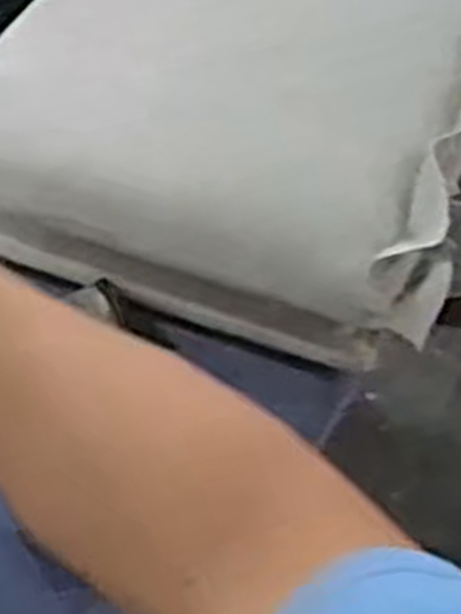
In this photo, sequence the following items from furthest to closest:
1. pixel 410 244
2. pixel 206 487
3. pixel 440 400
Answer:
pixel 440 400
pixel 410 244
pixel 206 487

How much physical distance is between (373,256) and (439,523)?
1087 mm

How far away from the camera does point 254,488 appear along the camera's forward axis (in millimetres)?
442

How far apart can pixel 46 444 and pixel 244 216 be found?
13.84 inches

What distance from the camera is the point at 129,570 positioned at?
0.464 m

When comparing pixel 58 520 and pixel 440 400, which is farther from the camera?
pixel 440 400

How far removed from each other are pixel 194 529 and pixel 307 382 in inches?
17.28

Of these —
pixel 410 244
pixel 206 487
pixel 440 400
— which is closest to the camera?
pixel 206 487

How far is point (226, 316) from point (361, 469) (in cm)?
94.3

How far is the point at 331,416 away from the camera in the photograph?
893 mm

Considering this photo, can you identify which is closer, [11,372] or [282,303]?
[11,372]

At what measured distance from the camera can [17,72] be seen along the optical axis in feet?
2.880

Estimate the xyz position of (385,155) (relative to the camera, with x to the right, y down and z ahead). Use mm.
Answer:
(106, -104, 820)

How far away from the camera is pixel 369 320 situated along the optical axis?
2.588 feet

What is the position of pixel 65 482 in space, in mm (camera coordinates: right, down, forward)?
(-64, 68, 469)

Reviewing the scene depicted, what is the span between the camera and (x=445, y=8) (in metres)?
0.940

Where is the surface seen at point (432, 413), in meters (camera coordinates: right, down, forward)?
(0.291, 0.152, 1.758)

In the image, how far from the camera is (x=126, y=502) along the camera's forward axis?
0.455 meters

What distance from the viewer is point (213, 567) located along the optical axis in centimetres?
43.9

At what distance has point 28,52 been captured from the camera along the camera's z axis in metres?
0.895

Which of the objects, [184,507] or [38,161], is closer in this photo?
[184,507]

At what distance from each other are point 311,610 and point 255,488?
6.7 centimetres

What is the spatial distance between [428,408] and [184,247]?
100.6 cm
